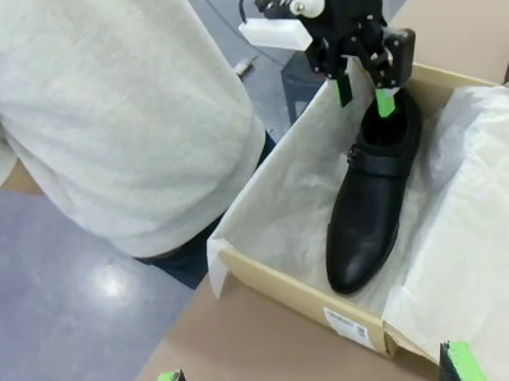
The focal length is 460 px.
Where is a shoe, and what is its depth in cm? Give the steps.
Position in the image: (364, 223)
Edge pixels: (343, 183), (401, 200)
Apparent size = √((401 − 343)² + (200 − 183)²) = 60 px
True size ≈ 7.4 cm
Depth = focal length × true size / apparent size = 460 × 7.4 / 60 = 56.7 cm
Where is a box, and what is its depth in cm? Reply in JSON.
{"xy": [431, 86], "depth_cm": 58.0}
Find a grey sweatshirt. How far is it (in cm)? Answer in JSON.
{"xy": [58, 54], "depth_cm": 42.7}
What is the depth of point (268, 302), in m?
0.571
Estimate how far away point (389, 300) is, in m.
0.414
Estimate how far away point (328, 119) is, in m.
0.602
